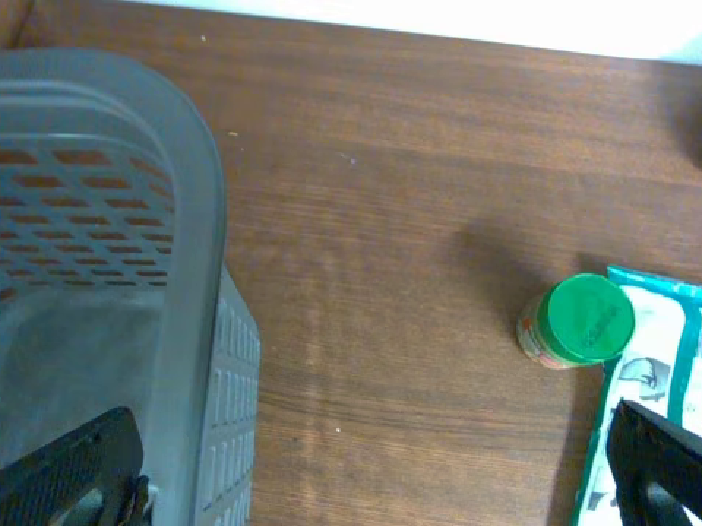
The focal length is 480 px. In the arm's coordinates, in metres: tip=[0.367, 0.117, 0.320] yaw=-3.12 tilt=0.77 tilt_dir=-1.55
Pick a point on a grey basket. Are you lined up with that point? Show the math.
Grey basket: at (78, 313)
Spot straight below the gripper: (376, 422)
Error right in the image: about -0.261 m
Error up in the image: about 0.089 m
Image right, in the arm's axes = (cos(yaw), sin(yaw)) = (cos(-3.12), sin(-3.12)) = (-1.000, -0.022)
Image up, in the arm's axes = (-sin(yaw), cos(yaw)) = (0.022, -1.000)
Move = error right * image right + error up * image up = -0.261 * (-1.000, -0.022) + 0.089 * (0.022, -1.000) = (0.263, -0.083) m
Target = tip + move = (0.367, 0.117) + (0.263, -0.083) = (0.630, 0.034) m
Distance to move = sqrt(0.263^2 + (-0.083)^2) = 0.276 m
Lined up (within 0.02 m)? 0.276 >= 0.02, so no
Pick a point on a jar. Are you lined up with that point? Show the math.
Jar: at (575, 326)
Spot straight below the gripper: (376, 422)
Error right in the image: about 0.149 m
Error up in the image: about 0.070 m
Image right, in the arm's axes = (cos(yaw), sin(yaw)) = (cos(-3.12), sin(-3.12)) = (-1.000, -0.022)
Image up, in the arm's axes = (-sin(yaw), cos(yaw)) = (0.022, -1.000)
Move = error right * image right + error up * image up = 0.149 * (-1.000, -0.022) + 0.070 * (0.022, -1.000) = (-0.147, -0.073) m
Target = tip + move = (0.367, 0.117) + (-0.147, -0.073) = (0.220, 0.044) m
Distance to move = sqrt((-0.147)^2 + (-0.073)^2) = 0.164 m
Lined up (within 0.02 m)? 0.164 >= 0.02, so no
